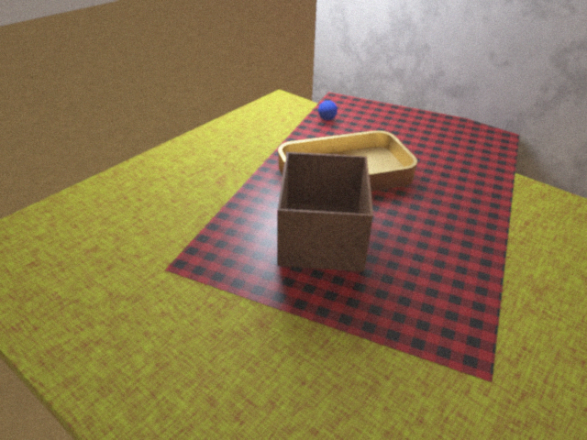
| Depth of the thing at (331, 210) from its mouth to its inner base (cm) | 9.1 cm |
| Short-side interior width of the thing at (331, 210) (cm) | 11.1 cm |
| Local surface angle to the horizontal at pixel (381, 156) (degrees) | 0° |
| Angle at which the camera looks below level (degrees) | 38° |
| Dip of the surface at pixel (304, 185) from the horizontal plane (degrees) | 90° |
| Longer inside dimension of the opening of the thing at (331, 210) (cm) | 13.6 cm |
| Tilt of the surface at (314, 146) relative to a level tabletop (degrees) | 90° |
